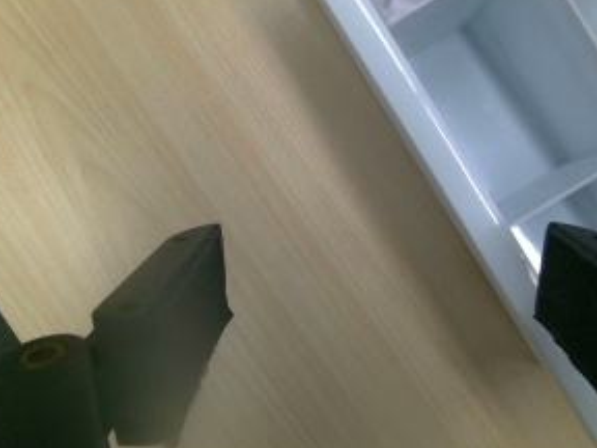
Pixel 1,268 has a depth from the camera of 21.6 centimeters.
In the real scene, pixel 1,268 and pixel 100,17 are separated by 12.1 centimeters, point to point.
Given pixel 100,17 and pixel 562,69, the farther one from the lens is pixel 100,17.
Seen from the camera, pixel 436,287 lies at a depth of 19.1 centimeters.
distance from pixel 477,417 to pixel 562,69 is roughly 14.7 centimeters
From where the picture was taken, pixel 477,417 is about 19.1 centimeters away.
